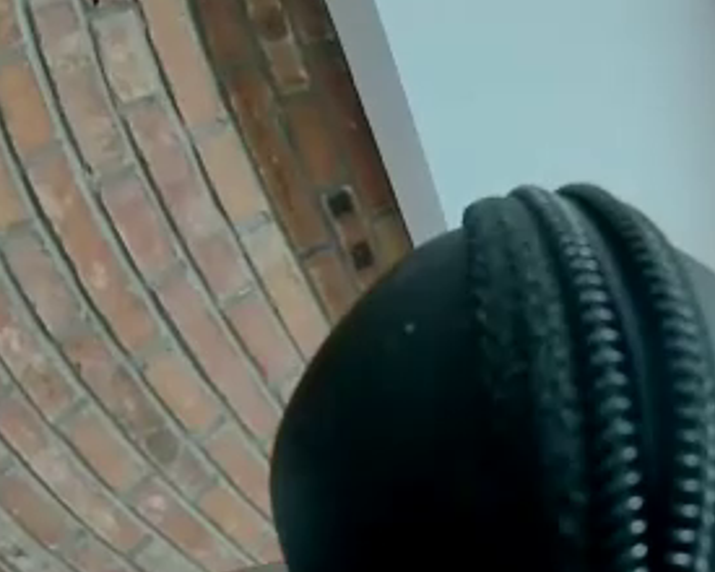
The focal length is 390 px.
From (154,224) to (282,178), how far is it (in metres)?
0.157

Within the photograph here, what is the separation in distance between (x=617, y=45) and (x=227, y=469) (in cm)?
95.2

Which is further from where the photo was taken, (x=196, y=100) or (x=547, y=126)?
(x=547, y=126)

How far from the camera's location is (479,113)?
463 millimetres

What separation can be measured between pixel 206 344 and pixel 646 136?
34.67 inches

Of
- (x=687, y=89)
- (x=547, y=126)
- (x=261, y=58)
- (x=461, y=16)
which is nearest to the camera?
(x=461, y=16)

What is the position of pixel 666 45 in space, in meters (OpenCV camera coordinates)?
(0.667, -0.615, 0.689)

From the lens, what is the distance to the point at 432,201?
0.462 m

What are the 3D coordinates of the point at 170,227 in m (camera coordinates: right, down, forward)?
(-0.212, -0.068, 0.459)

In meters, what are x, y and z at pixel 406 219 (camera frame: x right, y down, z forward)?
(0.064, -0.090, 0.536)

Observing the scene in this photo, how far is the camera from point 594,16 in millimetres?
551

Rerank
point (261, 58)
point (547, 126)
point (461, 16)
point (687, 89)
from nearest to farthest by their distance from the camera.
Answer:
point (461, 16), point (261, 58), point (547, 126), point (687, 89)

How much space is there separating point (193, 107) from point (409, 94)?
0.243m

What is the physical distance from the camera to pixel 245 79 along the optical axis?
1.567 feet

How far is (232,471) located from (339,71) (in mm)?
544

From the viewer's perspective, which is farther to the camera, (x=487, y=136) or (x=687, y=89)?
(x=687, y=89)

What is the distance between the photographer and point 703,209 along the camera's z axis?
0.885 meters

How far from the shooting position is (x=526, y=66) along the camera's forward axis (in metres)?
0.491

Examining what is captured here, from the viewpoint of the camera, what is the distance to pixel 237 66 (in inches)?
18.55

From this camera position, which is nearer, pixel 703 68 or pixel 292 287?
pixel 292 287

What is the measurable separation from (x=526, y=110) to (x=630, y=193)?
343mm

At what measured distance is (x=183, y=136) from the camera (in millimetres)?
455

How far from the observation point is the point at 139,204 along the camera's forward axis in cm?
44.1
